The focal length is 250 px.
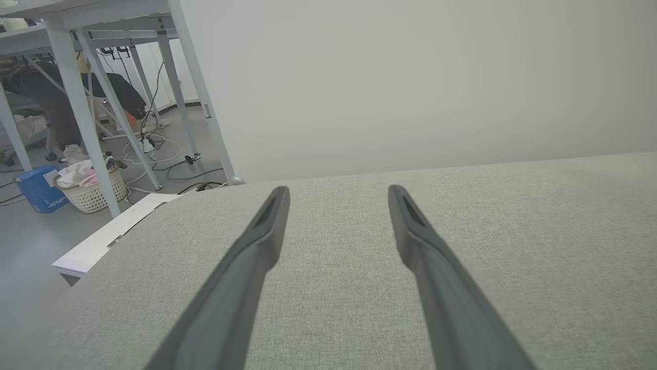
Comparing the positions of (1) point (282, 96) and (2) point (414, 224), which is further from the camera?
(1) point (282, 96)

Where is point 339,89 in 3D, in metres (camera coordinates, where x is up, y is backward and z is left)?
(0.199, -0.579, -0.026)

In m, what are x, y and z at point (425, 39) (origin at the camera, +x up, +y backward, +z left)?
(0.281, -0.514, -0.202)

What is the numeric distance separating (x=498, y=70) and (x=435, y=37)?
0.519 feet

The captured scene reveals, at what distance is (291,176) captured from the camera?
714mm

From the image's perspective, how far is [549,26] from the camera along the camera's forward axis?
0.480 meters

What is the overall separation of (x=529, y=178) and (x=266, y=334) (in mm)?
409

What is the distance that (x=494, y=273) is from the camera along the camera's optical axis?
22.8cm

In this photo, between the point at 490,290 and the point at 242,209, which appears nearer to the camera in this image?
the point at 490,290

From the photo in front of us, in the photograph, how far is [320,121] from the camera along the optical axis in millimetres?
623

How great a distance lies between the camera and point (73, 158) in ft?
5.266

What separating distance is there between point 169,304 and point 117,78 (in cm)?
244.7

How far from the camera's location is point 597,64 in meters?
0.504

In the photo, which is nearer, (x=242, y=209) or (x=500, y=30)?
(x=242, y=209)

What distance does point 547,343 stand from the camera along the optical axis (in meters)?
0.174

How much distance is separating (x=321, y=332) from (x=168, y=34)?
5.017 feet

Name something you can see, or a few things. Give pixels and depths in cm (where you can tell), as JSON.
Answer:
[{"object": "flat white carton", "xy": [102, 241], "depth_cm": 65.5}, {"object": "blue box", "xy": [35, 190]}]

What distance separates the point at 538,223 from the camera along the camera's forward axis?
0.900 ft
